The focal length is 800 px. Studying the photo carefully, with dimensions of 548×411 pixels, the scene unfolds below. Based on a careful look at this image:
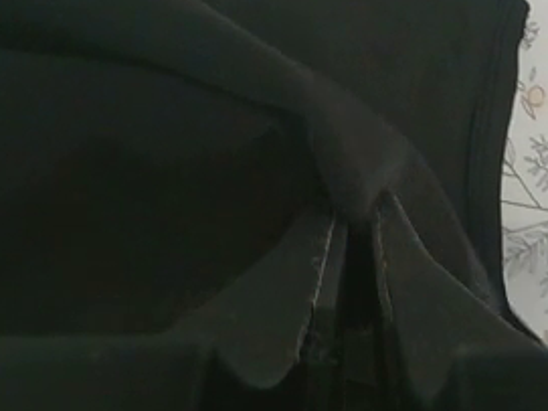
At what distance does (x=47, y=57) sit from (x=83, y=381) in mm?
188

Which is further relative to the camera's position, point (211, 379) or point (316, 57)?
point (316, 57)

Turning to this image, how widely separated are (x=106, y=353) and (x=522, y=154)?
0.859 feet

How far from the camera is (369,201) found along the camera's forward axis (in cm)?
13.6

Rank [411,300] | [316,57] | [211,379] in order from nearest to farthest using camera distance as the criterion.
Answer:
1. [211,379]
2. [411,300]
3. [316,57]

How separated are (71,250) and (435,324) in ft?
0.52

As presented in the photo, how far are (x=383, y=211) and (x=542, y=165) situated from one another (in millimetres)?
173

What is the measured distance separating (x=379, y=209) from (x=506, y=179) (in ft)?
0.54

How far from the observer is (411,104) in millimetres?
263

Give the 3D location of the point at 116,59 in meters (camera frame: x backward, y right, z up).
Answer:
(-0.211, -0.041, 0.038)

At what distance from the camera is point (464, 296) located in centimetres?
9.2

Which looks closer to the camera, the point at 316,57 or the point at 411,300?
the point at 411,300

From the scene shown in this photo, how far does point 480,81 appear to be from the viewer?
0.875 ft

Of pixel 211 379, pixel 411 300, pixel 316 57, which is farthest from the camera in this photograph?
pixel 316 57

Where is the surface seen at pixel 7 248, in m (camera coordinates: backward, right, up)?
(-0.224, -0.071, -0.011)

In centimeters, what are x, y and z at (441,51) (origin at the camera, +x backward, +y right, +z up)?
(-26.2, 5.7, 5.2)

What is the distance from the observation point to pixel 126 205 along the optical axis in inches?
8.60

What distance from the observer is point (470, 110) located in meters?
0.27

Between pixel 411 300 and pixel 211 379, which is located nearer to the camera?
pixel 211 379

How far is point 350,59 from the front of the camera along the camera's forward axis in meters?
0.25

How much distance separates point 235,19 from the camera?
0.23 metres

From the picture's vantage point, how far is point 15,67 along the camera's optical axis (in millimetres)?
209
